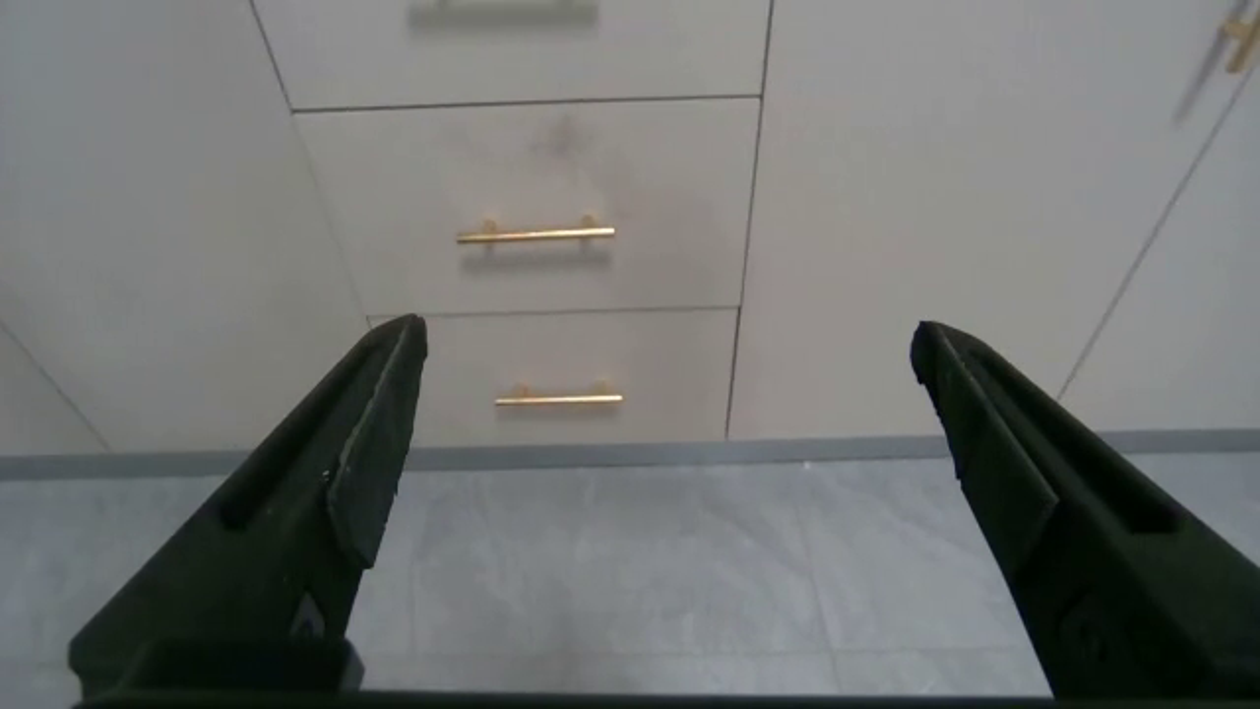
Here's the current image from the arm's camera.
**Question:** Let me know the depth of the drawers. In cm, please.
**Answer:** ~55 cm

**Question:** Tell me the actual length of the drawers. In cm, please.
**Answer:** ~36 cm

